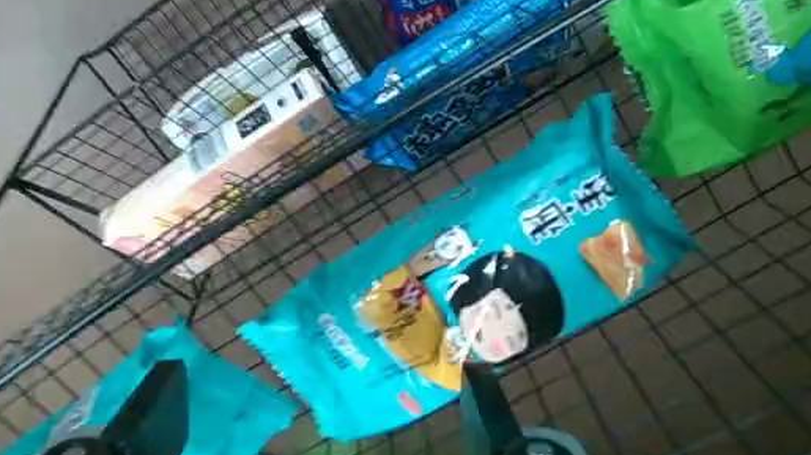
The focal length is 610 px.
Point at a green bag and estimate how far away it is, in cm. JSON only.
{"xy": [742, 51], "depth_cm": 13.7}
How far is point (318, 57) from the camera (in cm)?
47.4
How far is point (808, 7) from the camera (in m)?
0.13
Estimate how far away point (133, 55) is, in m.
0.52
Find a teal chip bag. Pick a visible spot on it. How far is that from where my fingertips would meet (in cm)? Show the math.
Where the fingertips would meet: pixel (327, 378), depth: about 15.6 cm
Teal chip bag: pixel (553, 240), depth: about 15.8 cm
Forward = object depth - fingertip depth = 15.8 - 15.6 = 0.2 cm
Right of the fingertips: about 5.8 cm
Down from the fingertips: about -3.5 cm
Distance = sqrt(forward^2 + right^2 + down^2) = sqrt(0.2^2 + 5.8^2 + (-3.5)^2) = 6.8 cm
